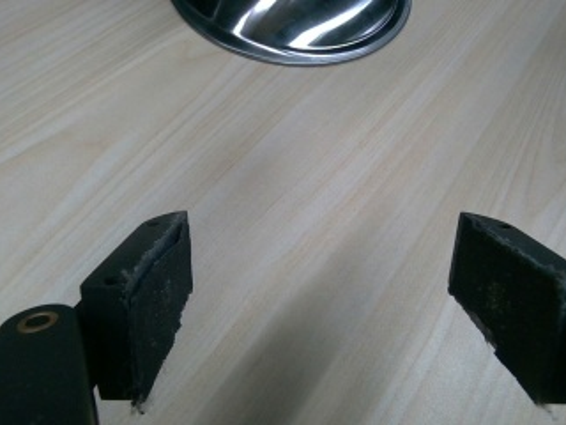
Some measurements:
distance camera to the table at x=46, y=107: 6.8 inches
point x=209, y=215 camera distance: 6.2 inches
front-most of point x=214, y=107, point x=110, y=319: Point x=110, y=319
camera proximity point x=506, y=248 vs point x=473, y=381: Point x=506, y=248
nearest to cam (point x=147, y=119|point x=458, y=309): Point x=458, y=309
